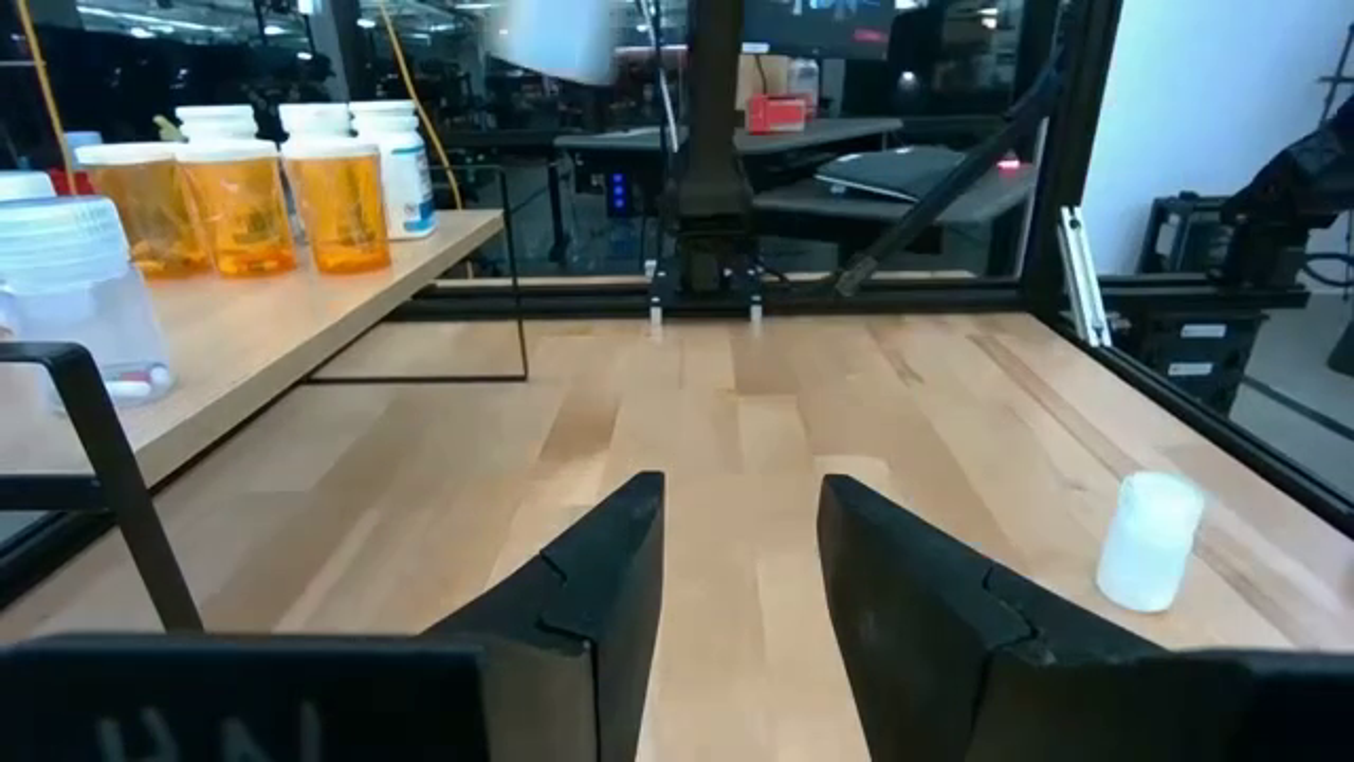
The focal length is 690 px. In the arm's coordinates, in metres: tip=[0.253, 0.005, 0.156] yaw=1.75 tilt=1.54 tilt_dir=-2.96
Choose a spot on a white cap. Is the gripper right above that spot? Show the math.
White cap: at (111, 155)
Where the gripper would land: below the picture
Error right in the picture ≈ -0.299 m
Error up in the picture ≈ 0.262 m
Picture right, in the arm's axes = (cos(yaw), sin(yaw)) = (cos(1.75), sin(1.75)) = (-0.178, 0.984)
Picture up, in the arm's axes = (-sin(yaw), cos(yaw)) = (-0.984, -0.178)
Move = error right * picture right + error up * picture up = -0.299 * (-0.178, 0.984) + 0.262 * (-0.984, -0.178) = (-0.205, -0.341) m
Target = tip + move = (0.253, 0.005) + (-0.205, -0.341) = (0.048, -0.336) m
Length of the move = sqrt((-0.205)^2 + (-0.341)^2) = 0.398 m
Lined up (within 0.02 m)? 0.398 >= 0.02, so no
